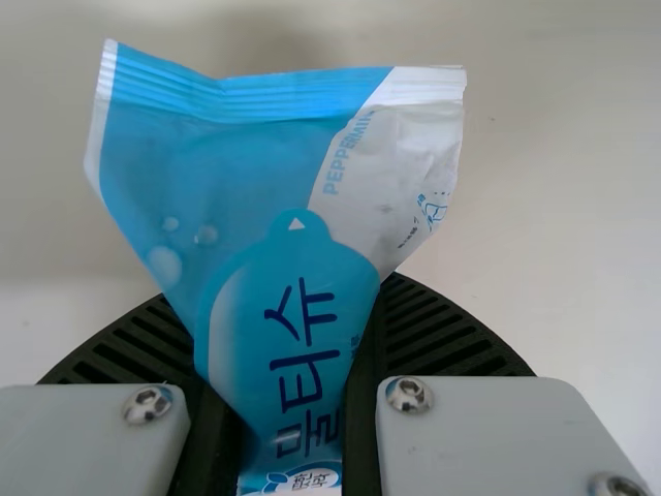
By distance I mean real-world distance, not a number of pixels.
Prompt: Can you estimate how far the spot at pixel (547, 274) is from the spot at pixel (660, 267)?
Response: 0.082 m.

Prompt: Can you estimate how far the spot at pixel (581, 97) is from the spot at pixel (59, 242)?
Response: 0.228 m.

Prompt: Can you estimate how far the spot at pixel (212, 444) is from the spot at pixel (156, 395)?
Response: 0.013 m.

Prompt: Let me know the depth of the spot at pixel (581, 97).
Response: 0.191 m.

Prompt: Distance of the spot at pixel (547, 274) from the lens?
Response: 0.199 m.

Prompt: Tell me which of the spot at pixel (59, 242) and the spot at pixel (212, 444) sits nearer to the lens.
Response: The spot at pixel (212, 444).

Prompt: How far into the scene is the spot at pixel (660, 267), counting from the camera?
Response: 0.225 m.

